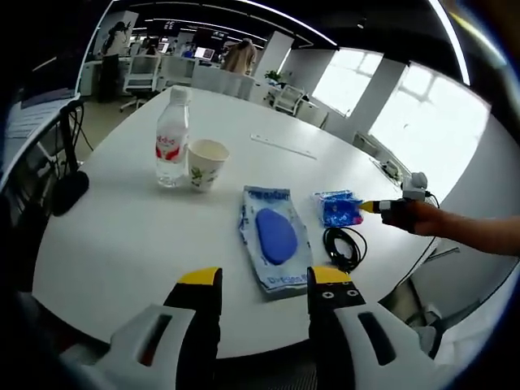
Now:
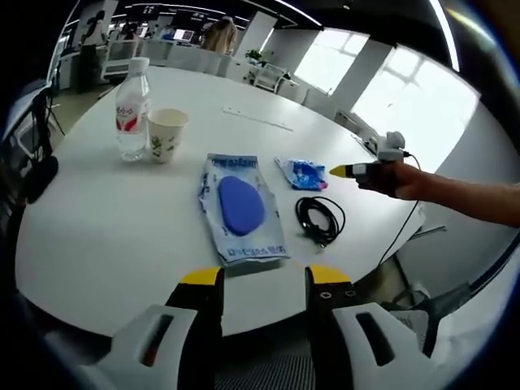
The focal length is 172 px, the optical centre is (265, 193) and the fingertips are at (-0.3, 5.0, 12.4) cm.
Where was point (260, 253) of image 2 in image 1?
[295, 280]
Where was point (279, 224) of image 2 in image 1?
[310, 254]
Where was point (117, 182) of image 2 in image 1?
[155, 207]
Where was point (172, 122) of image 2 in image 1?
[214, 155]
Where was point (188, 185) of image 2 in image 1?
[227, 216]
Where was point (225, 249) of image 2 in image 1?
[266, 278]
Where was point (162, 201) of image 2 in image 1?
[203, 230]
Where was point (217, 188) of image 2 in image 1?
[255, 219]
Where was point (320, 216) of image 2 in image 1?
[345, 245]
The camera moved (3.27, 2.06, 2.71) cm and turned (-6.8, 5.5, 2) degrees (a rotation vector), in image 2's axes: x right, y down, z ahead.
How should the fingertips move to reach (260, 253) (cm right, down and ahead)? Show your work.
Same point in image 1: (295, 280)
Lens distortion: too large to triangulate
Estimated depth ~ 21.9 cm
Right of the camera ~ -0.7 cm
Down from the camera ~ 7.9 cm
From the fingertips = (right, down, depth) - fingertips = (-0.7, 7.9, 21.9) - (-0.3, 5.0, 12.4) = (-0.4, 2.9, 9.5) cm
Between the fingers? no
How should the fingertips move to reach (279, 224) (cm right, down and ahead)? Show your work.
Same point in image 1: (310, 254)
Lens distortion: too large to triangulate
Estimated depth ~ 28.0 cm
Right of the camera = (x - centre x) * depth / focal length = (279 - 265) * 28.0 / 172 = 2.3 cm
Down from the camera = (y - centre y) * depth / focal length = (224 - 193) * 28.0 / 172 = 5.0 cm
From the fingertips = (right, down, depth) - fingertips = (2.3, 5.0, 28.0) - (-0.3, 5.0, 12.4) = (2.6, 0.0, 15.6) cm
Between the fingers? no
